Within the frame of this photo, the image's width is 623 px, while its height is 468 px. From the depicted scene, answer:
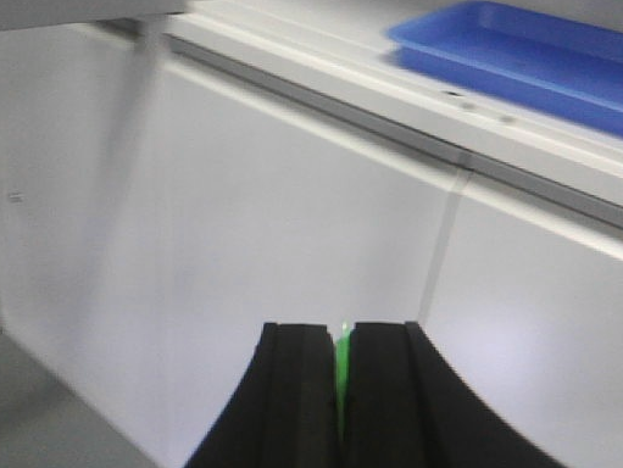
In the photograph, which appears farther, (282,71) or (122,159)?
(122,159)

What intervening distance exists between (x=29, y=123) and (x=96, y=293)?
1.096ft

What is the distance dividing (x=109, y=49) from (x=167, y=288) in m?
0.38

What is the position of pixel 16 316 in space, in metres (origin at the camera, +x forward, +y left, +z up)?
(1.480, 0.697, -0.194)

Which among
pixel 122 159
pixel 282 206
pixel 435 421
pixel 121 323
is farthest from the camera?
pixel 121 323

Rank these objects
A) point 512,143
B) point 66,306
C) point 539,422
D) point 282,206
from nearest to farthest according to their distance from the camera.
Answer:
point 512,143 < point 539,422 < point 282,206 < point 66,306

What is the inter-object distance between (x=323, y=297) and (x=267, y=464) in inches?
26.11

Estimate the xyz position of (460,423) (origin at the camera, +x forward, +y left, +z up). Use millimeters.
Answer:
(84, -21, -26)

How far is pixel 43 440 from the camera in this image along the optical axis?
129.0 centimetres

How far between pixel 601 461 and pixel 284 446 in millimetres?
581

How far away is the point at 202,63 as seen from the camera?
73.2 centimetres

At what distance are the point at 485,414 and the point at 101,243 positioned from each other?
107.5cm

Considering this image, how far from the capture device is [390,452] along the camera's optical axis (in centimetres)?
8.3

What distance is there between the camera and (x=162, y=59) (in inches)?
30.14

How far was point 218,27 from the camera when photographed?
0.69 metres

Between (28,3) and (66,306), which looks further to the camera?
(66,306)

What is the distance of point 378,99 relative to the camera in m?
0.57

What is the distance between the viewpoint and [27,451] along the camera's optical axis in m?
1.27

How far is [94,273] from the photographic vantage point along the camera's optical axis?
1155 millimetres

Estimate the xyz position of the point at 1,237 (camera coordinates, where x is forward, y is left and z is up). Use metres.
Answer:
(1.352, 0.672, -0.005)

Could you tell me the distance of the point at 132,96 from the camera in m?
0.85

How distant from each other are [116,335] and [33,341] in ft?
1.35

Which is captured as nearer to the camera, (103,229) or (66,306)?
(103,229)
